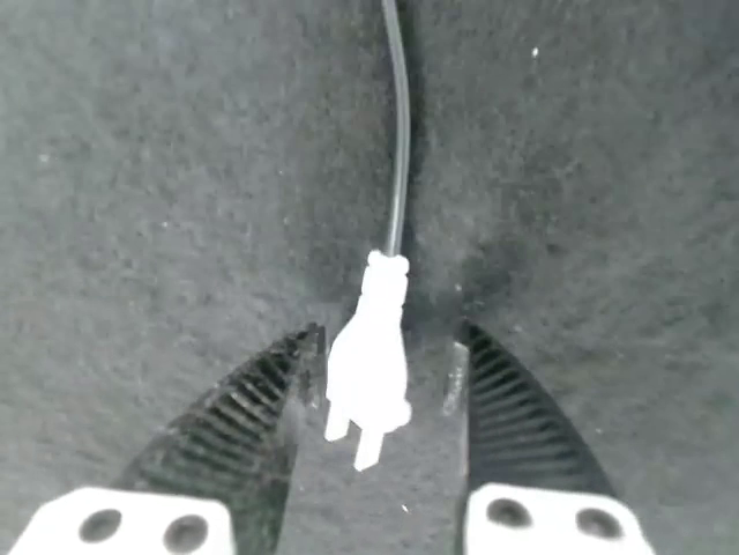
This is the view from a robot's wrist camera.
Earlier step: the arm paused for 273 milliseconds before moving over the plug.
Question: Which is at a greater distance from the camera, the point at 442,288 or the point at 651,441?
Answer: Looks like the point at 651,441.

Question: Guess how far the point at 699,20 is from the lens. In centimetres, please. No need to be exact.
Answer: I'd say 10cm.

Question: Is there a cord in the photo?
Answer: Yes, there is a cord in the photo.

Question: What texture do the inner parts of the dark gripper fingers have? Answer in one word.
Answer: Ribbed

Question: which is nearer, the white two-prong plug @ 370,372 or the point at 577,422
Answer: That's the white two-prong plug @ 370,372.

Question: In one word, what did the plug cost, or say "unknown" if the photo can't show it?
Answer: Unknown

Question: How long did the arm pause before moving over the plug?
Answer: The arm paused for 273 milliseconds.

